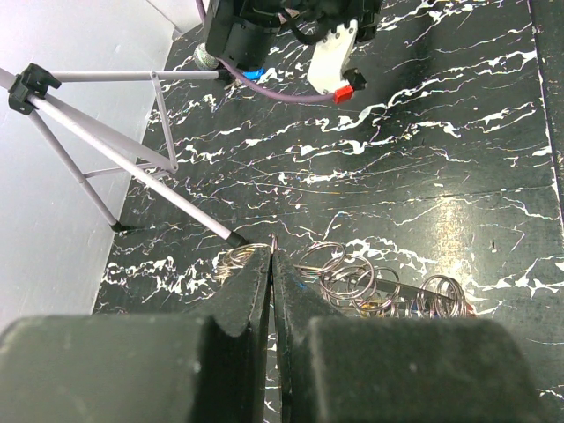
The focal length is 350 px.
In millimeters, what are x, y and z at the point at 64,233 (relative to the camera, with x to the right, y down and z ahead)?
(-390, 35, 632)

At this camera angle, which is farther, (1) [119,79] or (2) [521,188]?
(1) [119,79]

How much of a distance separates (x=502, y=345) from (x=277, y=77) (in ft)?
1.877

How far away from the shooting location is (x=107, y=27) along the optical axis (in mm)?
735

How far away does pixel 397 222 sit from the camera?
1.154 ft

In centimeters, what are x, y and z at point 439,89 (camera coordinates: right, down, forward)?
(17.9, -13.7, 37.4)

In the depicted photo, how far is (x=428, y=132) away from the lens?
1.197 feet

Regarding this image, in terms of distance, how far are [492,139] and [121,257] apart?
2.025 feet

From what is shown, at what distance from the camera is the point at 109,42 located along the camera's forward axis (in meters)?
0.739

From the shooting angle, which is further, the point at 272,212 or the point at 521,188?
the point at 272,212

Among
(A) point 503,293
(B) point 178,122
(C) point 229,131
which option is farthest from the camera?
(B) point 178,122

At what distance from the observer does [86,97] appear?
0.693 meters

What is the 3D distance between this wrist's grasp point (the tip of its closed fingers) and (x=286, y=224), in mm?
290

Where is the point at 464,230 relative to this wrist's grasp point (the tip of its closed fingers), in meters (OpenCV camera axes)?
(0.174, -0.004, 0.162)

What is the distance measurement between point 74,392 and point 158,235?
60.4cm

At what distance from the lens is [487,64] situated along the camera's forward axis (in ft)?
1.151

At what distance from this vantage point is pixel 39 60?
0.626 m

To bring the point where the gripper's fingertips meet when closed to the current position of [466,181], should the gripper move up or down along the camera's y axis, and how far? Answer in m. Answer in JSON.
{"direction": "up", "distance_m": 0.049}

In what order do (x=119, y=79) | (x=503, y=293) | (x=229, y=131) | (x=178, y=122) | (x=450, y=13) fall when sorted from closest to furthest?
(x=503, y=293) → (x=450, y=13) → (x=119, y=79) → (x=229, y=131) → (x=178, y=122)

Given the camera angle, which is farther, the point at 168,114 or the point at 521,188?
the point at 168,114

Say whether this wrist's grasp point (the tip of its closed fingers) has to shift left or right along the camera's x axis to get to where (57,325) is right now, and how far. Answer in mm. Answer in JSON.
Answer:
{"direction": "left", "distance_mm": 19}

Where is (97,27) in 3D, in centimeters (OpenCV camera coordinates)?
(-37.5, -39.3, 71.7)

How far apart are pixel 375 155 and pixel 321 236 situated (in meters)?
0.112

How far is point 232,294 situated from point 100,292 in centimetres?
66.5

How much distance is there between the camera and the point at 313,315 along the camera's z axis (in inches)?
3.11

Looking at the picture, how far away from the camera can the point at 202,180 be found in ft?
1.906

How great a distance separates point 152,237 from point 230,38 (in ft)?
1.259
